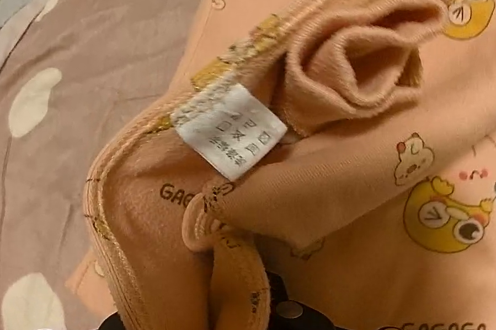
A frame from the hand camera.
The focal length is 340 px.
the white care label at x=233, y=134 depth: 8.0 centimetres
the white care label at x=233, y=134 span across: 1.9 centimetres
